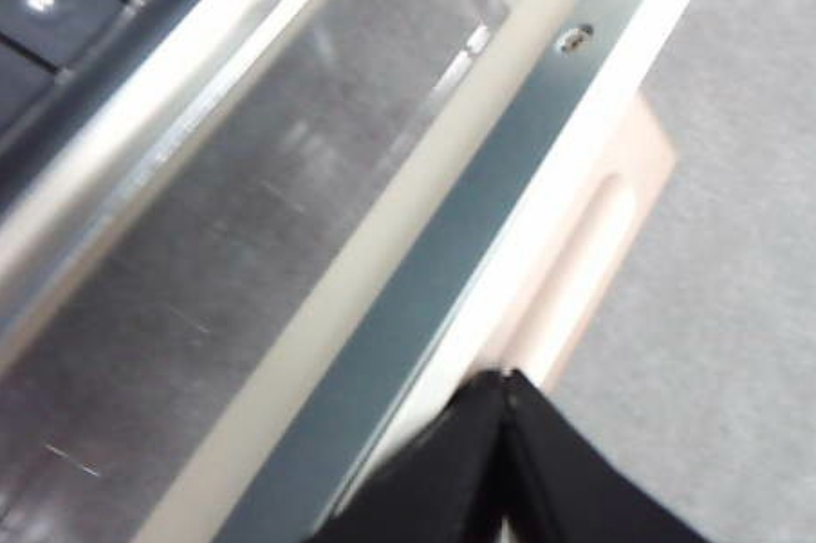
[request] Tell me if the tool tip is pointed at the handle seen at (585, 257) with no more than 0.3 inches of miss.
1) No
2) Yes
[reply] 1)
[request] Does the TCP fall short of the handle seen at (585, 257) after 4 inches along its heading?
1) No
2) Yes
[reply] 1)
